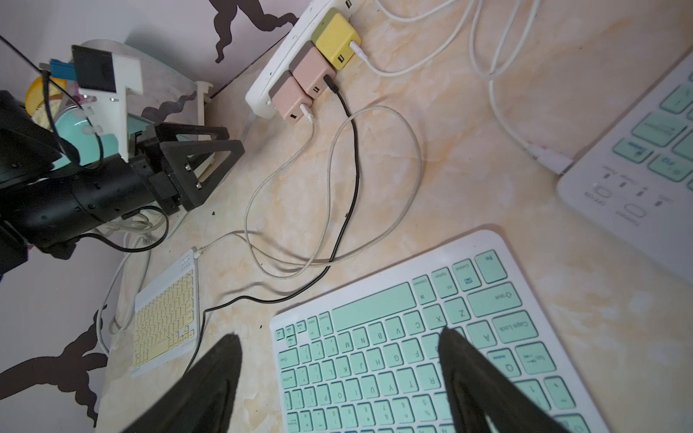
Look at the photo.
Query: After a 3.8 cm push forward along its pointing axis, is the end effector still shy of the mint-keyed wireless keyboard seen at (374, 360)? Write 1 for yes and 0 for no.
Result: 1
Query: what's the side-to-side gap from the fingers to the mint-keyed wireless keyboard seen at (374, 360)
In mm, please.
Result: right: 30 mm
